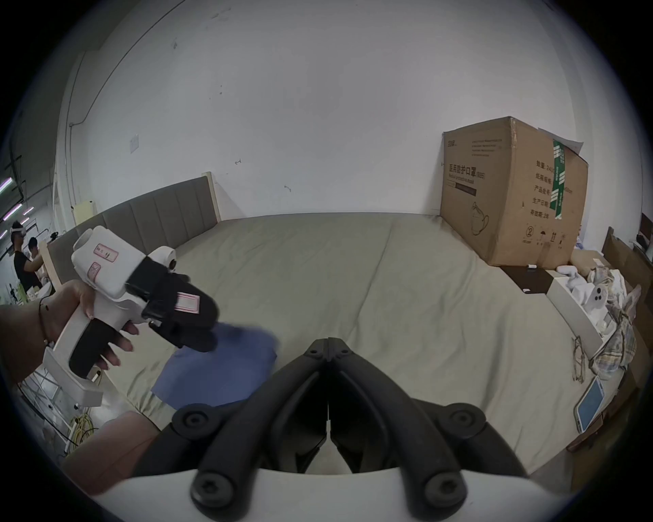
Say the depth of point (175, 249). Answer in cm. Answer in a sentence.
I'd estimate 85.1 centimetres.
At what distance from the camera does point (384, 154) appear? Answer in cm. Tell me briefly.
Depth: 93.2 centimetres.
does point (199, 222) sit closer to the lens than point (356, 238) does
no
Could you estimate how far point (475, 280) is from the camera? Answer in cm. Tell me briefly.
43.9 centimetres.
